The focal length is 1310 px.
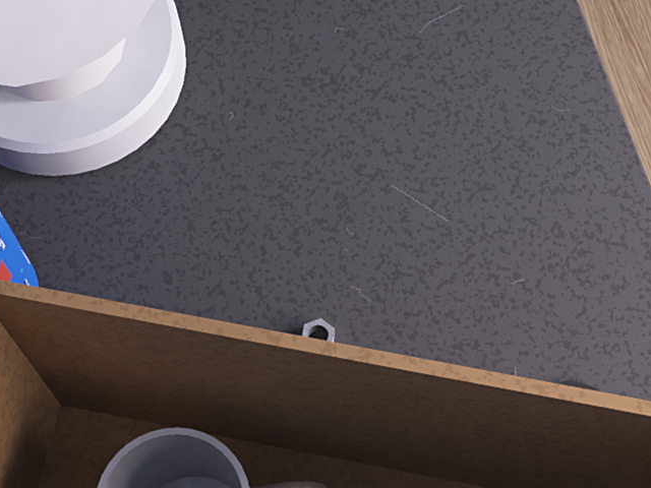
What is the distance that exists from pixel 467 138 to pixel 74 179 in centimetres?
21.9

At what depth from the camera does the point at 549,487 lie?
2.053 ft

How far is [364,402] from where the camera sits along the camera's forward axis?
55.4cm

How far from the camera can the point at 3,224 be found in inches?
24.59

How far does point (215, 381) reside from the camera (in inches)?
22.50

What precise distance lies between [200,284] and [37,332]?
0.154m

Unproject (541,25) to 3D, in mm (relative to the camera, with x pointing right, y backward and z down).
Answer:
(125, -758, -127)

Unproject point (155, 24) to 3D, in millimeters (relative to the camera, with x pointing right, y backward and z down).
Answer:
(-94, -721, -121)

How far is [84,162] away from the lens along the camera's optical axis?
71.1cm

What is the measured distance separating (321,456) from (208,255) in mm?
127

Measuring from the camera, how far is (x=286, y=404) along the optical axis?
58.2cm

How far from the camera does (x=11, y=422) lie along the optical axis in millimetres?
594

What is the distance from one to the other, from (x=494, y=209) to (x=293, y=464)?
178 mm

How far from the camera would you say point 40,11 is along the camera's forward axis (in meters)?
0.598

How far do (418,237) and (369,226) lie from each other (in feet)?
0.089

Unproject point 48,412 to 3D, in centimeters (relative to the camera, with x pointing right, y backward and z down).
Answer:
(-13.7, -65.0, 8.3)

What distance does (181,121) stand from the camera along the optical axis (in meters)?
0.737
